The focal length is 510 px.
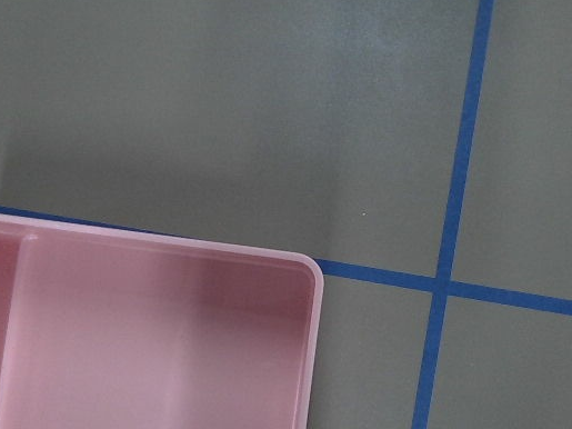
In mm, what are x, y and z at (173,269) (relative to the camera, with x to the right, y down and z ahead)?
(-82, 40, 375)

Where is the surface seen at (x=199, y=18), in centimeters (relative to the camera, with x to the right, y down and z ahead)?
(-6.5, -14.7, 39.1)

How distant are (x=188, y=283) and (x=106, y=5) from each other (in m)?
0.223

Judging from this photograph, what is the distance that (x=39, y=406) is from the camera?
0.377 m

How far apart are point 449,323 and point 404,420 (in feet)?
0.242

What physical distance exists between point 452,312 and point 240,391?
159mm

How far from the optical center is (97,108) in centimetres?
39.4

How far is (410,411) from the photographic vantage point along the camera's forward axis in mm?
351

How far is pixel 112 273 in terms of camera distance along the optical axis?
380 mm

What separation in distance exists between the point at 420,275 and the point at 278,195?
0.379 ft

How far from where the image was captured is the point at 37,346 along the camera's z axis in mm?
381

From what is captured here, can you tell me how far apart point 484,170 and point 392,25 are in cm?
12.4

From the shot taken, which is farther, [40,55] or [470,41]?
[40,55]

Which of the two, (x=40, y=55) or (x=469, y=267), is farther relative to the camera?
(x=40, y=55)

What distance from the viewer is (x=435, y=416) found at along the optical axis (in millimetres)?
348

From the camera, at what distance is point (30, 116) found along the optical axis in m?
0.400

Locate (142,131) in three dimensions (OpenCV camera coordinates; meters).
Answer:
(-0.107, -0.062, 0.388)

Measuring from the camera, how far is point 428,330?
35.4 centimetres

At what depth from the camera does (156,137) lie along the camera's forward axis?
0.387 meters

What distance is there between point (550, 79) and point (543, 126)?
33 mm
